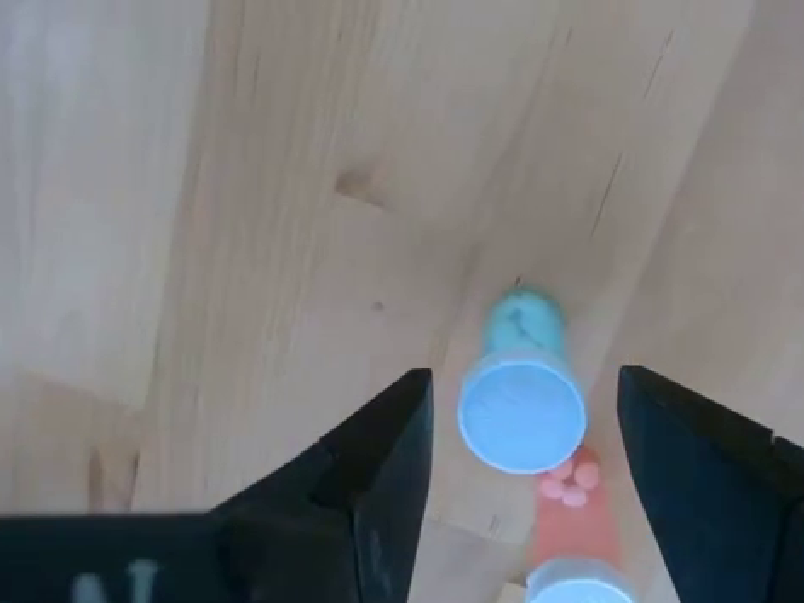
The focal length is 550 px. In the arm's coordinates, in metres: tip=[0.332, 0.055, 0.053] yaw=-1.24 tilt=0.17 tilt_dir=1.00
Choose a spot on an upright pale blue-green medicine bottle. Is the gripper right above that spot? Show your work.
Upright pale blue-green medicine bottle: at (520, 406)
Going straight down, the gripper lands at: (528, 396)
Offset right in the picture: about -0.002 m
Offset up in the picture: about -0.002 m
Picture right, in the arm's axes = (cos(yaw), sin(yaw)) = (cos(-1.24), sin(-1.24)) = (0.325, -0.946)
Picture up, in the arm's axes = (-sin(yaw), cos(yaw)) = (0.946, 0.325)
Move = offset right * picture right + offset up * picture up = -0.002 * (0.325, -0.946) + (-0.002) * (0.946, 0.325) = (-0.003, 0.001) m
Goal = tip + move = (0.332, 0.055) + (-0.003, 0.001) = (0.329, 0.056) m
Distance to move = sqrt((-0.003)^2 + 0.001^2) = 0.003 m
Lined up (within 0.02 m)? 0.003 < 0.02, so yes
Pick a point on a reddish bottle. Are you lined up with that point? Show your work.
Reddish bottle: at (574, 586)
Going straight down, the gripper lands at: (528, 396)
Offset right in the picture: about 0.011 m
Offset up in the picture: about -0.050 m
Picture right, in the arm's axes = (cos(yaw), sin(yaw)) = (cos(-1.24), sin(-1.24)) = (0.325, -0.946)
Picture up, in the arm's axes = (-sin(yaw), cos(yaw)) = (0.946, 0.325)
Move = offset right * picture right + offset up * picture up = 0.011 * (0.325, -0.946) + (-0.050) * (0.946, 0.325) = (-0.044, -0.027) m
Goal = tip + move = (0.332, 0.055) + (-0.044, -0.027) = (0.288, 0.028) m
Distance to move = sqrt((-0.044)^2 + (-0.027)^2) = 0.052 m
Lined up (within 0.02 m)? 0.052 >= 0.02, so no
